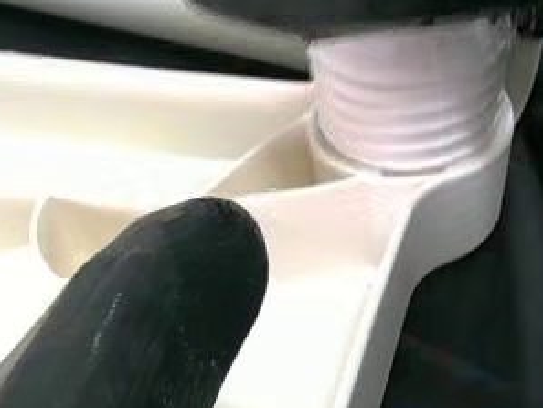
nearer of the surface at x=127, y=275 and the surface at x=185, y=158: surface at x=127, y=275
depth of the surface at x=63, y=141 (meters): 0.211
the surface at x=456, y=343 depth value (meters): 0.157
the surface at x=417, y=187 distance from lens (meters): 0.163
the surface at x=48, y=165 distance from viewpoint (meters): 0.205
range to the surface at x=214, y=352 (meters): 0.083
